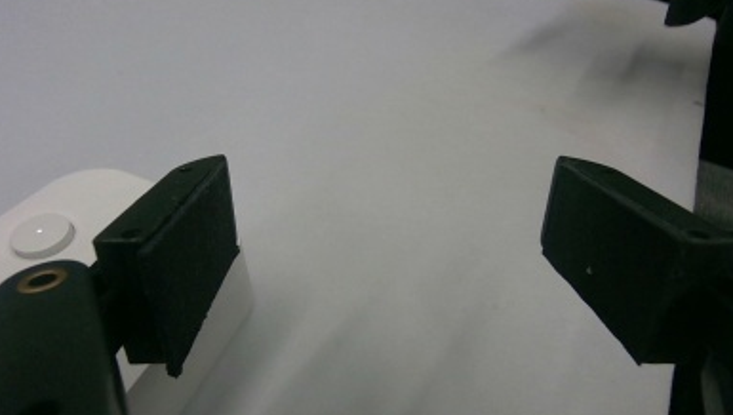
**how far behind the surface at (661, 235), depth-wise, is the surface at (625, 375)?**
Something like 6.7 centimetres.

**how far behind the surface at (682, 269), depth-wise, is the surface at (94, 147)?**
Something like 12.6 centimetres.

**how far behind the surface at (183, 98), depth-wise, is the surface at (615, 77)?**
Something like 7.4 centimetres.

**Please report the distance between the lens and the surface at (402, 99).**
Around 25.2 centimetres.

